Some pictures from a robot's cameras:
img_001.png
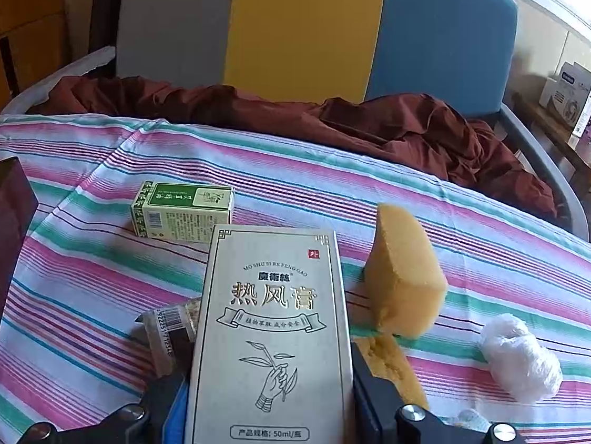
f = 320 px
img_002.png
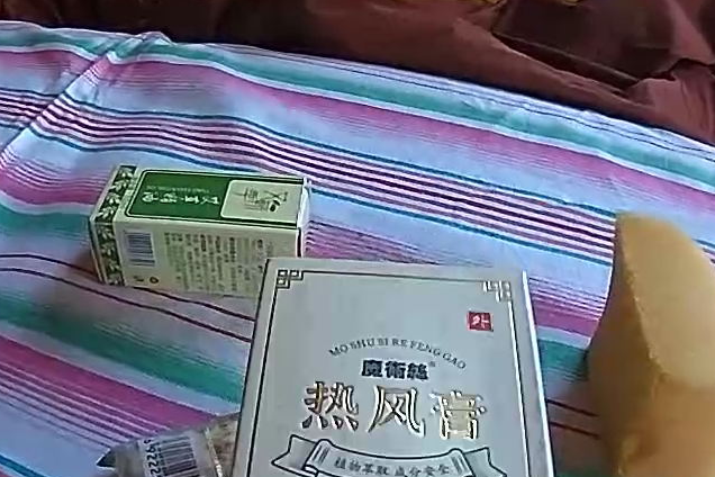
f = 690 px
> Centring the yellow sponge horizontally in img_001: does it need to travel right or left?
Left.
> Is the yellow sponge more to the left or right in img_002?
Right.
